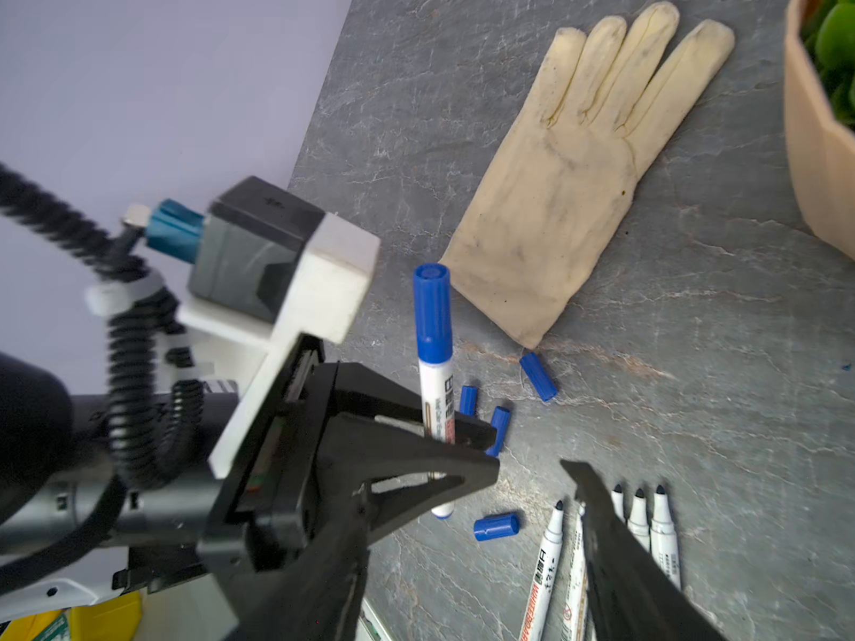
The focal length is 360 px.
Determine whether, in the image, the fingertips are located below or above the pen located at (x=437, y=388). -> Below
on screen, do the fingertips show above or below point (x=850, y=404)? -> Below
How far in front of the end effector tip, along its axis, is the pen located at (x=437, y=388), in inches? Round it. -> About 2 inches
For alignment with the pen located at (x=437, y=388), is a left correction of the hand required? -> Yep
